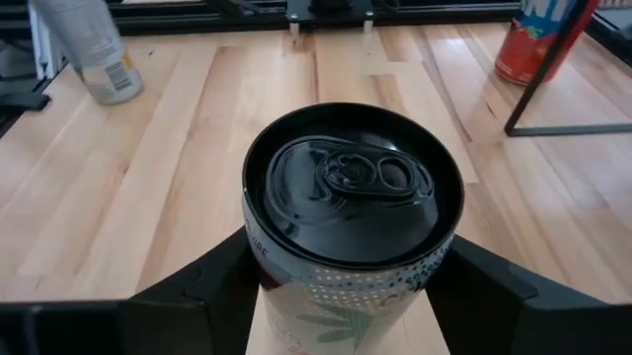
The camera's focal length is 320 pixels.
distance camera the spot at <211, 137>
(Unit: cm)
32.6 cm
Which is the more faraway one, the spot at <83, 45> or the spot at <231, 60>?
The spot at <231, 60>
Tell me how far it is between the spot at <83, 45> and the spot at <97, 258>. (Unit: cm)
21.3 cm
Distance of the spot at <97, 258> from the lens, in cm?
24.0 cm
